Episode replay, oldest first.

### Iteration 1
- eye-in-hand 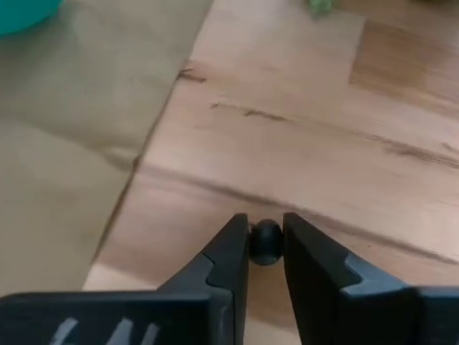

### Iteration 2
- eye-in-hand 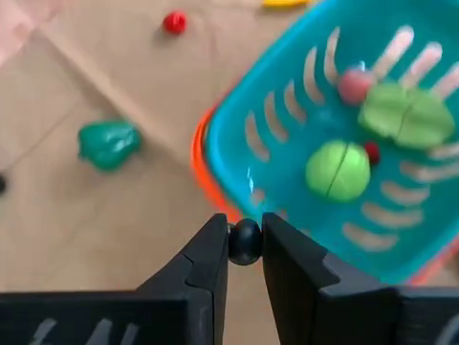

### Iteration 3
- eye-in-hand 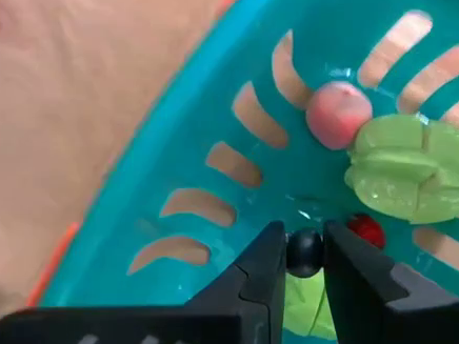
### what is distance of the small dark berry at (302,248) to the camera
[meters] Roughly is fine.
0.10m

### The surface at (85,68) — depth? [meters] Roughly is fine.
0.20m

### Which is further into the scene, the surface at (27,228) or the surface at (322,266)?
the surface at (27,228)

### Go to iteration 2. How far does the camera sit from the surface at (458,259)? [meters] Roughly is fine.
0.27m

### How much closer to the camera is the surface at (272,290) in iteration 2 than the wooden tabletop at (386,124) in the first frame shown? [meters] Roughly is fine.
0.04m

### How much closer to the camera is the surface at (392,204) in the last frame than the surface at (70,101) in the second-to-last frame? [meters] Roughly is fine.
0.18m

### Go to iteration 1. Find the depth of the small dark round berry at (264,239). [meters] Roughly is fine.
0.11m

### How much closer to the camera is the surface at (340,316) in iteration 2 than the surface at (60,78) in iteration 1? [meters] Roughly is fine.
0.08m

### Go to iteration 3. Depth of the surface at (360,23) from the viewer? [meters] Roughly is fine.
0.15m

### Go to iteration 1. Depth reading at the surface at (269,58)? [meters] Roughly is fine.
0.13m

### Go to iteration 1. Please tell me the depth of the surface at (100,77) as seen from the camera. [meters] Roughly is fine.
0.13m

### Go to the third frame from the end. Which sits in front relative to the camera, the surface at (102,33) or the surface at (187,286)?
the surface at (187,286)

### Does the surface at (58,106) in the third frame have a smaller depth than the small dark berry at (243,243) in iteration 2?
nope

